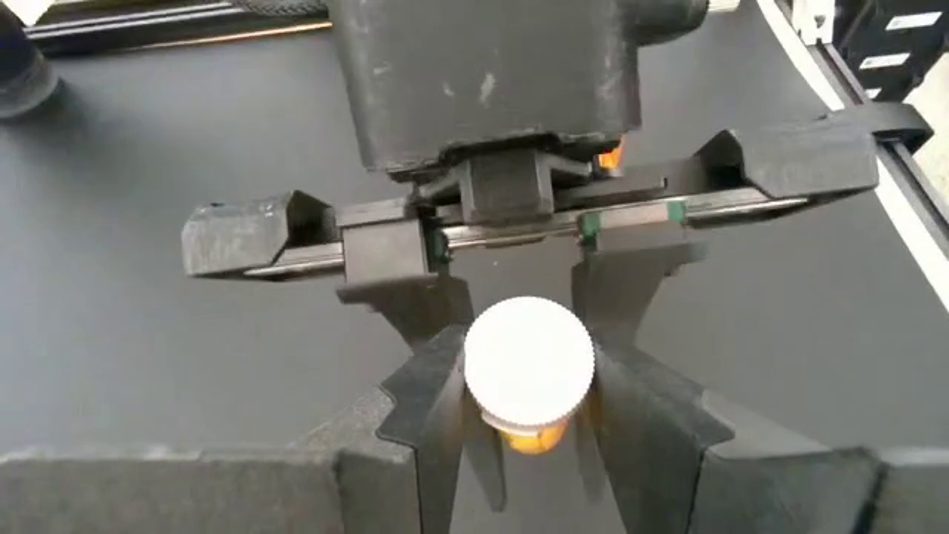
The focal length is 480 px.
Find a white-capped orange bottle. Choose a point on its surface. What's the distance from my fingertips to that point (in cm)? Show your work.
Where the fingertips would meet: at (523, 356), depth ≈ 11.0 cm
White-capped orange bottle: at (530, 364), depth ≈ 9.4 cm
Ahead = object depth - fingertip depth = 9.4 - 11.0 = -1.6 cm
Right of the fingertips ≈ 0.0 cm
Down from the fingertips ≈ -0.1 cm
Distance = √(ahead² + right² + down²) = √((-1.6)² + 0.0² + (-0.1)²) = 1.6 cm
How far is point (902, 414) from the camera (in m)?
0.222
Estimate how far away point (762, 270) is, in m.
0.267
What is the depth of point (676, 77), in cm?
35.3
